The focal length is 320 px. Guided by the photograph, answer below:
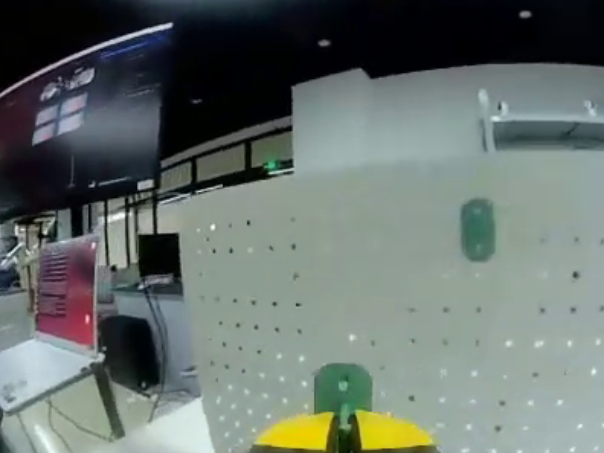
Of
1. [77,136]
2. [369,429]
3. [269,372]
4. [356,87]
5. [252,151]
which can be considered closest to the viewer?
[369,429]

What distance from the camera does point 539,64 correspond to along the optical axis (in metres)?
2.057

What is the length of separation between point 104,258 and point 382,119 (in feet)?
16.152

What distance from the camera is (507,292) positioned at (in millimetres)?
193

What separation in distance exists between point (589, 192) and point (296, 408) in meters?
0.322

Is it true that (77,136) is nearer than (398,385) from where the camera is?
No

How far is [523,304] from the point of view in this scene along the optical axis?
185 millimetres

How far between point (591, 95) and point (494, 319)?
3130 millimetres

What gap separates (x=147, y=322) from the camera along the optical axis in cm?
220.6

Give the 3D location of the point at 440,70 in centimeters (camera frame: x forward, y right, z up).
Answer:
(252.4, 120.6, 146.9)

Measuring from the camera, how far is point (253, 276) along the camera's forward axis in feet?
1.014

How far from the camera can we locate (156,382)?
209.7 cm

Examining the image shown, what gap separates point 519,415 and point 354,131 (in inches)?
108.35

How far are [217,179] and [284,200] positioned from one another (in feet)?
14.165

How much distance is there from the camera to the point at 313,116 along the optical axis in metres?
2.928

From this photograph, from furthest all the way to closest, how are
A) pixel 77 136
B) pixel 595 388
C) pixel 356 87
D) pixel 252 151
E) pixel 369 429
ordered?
1. pixel 252 151
2. pixel 356 87
3. pixel 77 136
4. pixel 595 388
5. pixel 369 429

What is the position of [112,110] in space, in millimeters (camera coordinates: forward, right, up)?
(514, -367, 229)

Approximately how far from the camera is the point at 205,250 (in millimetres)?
346

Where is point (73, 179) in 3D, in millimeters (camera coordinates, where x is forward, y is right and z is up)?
(505, -442, 103)

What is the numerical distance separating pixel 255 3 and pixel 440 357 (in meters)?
2.498

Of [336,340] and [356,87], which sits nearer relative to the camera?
[336,340]

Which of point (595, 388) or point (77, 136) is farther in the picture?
point (77, 136)

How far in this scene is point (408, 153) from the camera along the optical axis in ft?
8.716
